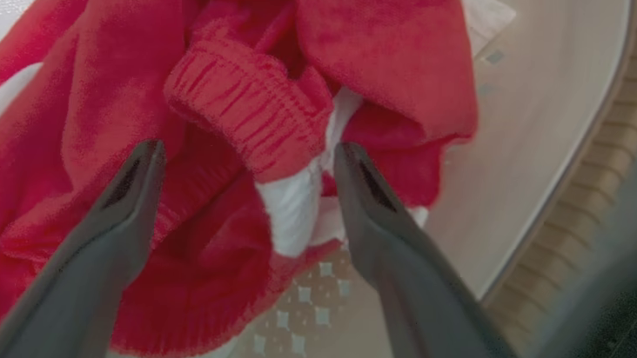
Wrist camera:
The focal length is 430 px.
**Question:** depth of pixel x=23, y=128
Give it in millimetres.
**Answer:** 104

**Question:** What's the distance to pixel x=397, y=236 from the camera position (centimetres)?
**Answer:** 8.2

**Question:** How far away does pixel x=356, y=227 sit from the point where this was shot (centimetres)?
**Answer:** 9.0

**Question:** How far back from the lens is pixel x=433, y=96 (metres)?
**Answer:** 0.113

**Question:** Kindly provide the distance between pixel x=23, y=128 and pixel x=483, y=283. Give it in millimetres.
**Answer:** 131

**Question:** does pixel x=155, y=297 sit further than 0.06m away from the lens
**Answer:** Yes

